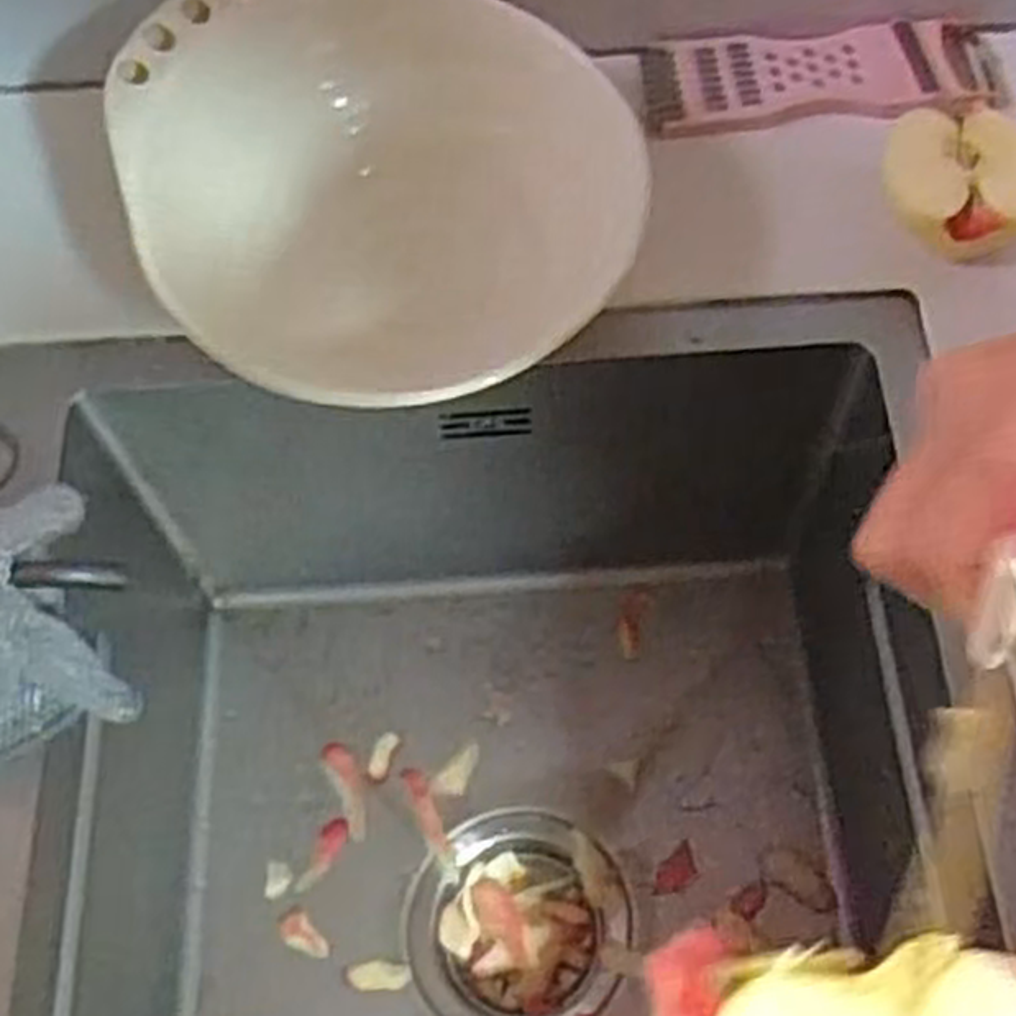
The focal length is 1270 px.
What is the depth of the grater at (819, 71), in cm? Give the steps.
Edge pixels: (643, 98), (991, 69)
Physical size: about 17.5 cm
Size in pixels = sqrt((991 - 643)^2 + (98 - 69)^2) = 349 px
Depth = focal length * physical size / size in pixels = 1270 * 17.5 / 349 = 63.7 cm
